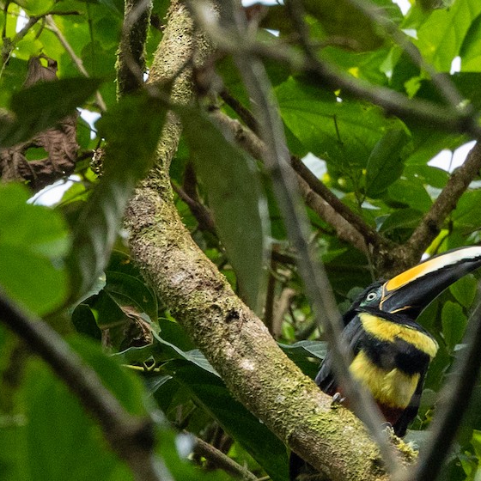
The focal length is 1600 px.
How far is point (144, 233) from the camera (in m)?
1.628
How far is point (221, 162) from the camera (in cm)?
118.0
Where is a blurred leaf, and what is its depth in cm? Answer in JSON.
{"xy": [232, 202], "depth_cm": 118.9}
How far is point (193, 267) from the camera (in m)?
1.619
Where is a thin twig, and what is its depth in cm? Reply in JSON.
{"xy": [465, 377], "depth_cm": 104.6}
